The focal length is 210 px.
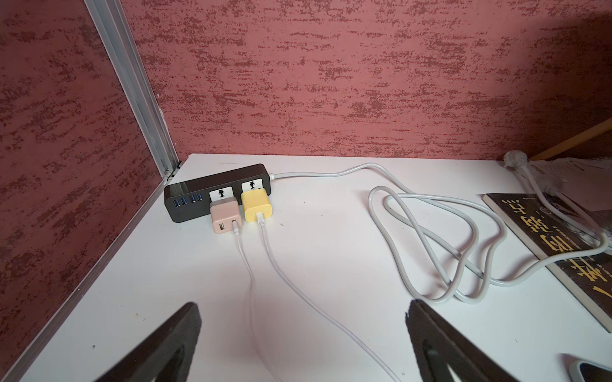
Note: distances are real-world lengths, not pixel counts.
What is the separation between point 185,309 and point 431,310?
0.098 meters

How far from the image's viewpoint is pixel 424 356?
8.4 centimetres

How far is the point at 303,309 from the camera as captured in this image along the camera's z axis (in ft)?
0.799

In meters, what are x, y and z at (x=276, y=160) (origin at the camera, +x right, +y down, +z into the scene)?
(-0.061, -0.059, 0.475)

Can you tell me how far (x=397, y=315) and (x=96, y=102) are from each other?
503 mm

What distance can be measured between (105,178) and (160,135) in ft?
0.422

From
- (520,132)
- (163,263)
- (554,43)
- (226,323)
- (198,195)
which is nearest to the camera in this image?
(226,323)

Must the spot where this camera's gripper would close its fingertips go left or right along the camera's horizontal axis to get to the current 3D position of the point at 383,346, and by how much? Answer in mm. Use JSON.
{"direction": "right", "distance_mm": 81}

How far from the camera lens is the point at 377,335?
0.226 metres

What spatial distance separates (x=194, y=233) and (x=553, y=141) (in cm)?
74.1

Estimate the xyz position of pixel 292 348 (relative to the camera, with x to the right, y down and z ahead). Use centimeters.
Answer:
(-1.1, 15.0, 21.6)

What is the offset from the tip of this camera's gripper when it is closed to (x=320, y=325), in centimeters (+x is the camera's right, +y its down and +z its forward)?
(1.8, 8.8, 13.7)

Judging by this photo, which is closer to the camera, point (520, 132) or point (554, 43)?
point (554, 43)

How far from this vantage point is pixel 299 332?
0.227m

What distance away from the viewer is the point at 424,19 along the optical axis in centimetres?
34.3

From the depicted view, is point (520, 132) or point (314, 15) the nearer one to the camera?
point (314, 15)

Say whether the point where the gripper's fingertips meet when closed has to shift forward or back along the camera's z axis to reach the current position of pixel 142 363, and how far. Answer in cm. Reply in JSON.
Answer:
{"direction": "back", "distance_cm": 3.3}

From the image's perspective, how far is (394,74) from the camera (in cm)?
39.1

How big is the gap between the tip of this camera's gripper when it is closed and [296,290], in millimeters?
174

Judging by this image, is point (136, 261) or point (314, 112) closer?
point (136, 261)

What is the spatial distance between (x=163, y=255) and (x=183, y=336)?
25.6cm

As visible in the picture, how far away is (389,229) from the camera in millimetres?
334

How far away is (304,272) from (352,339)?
0.285 ft

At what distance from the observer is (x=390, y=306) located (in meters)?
0.248

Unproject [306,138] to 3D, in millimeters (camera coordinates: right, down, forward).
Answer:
(6, -104, 469)

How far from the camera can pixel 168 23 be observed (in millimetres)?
353

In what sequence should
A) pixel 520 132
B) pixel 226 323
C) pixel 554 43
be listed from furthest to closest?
pixel 520 132
pixel 554 43
pixel 226 323
